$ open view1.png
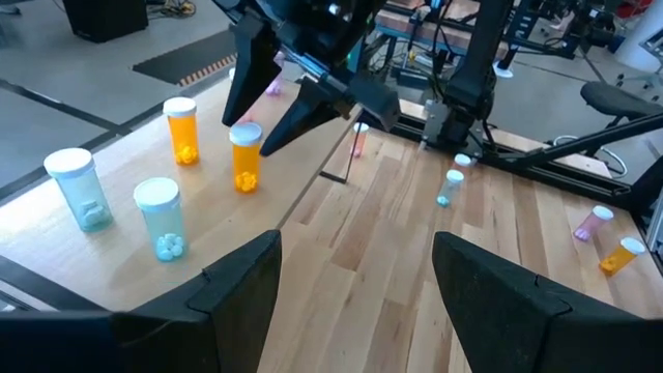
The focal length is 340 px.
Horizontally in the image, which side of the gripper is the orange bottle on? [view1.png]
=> left
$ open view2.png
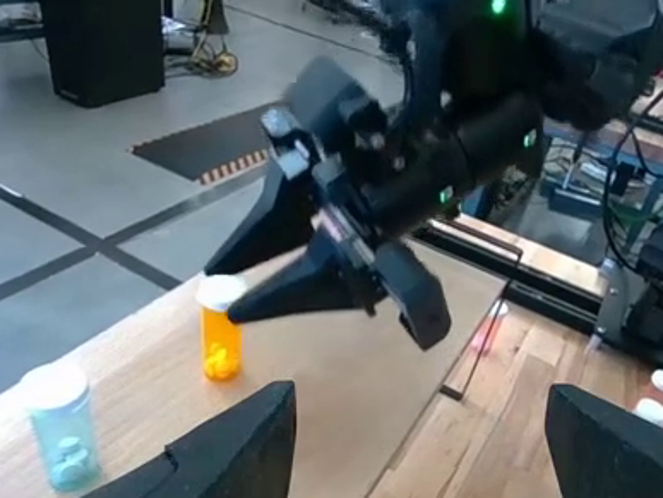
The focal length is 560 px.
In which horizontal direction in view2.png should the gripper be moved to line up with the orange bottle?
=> left
